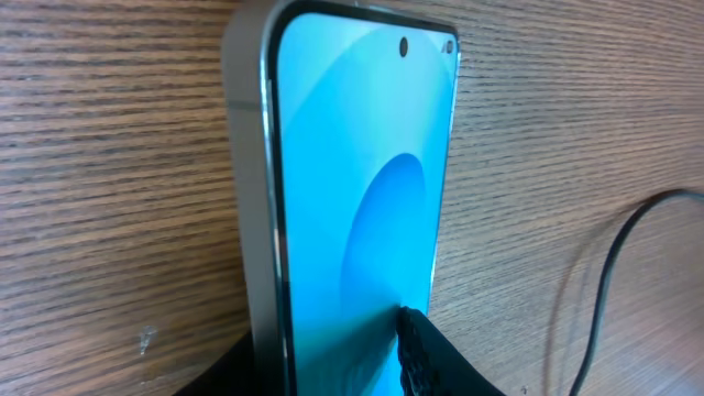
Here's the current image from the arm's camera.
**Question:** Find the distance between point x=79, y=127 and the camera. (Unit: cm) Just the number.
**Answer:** 6.9

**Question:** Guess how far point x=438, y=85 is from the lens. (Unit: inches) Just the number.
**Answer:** 3.5

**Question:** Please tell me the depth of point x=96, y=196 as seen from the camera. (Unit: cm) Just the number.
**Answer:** 7.4

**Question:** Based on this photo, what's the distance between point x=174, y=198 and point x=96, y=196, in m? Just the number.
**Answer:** 0.015

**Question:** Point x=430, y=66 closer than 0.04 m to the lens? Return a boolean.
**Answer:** false

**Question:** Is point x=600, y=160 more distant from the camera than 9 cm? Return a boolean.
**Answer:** true

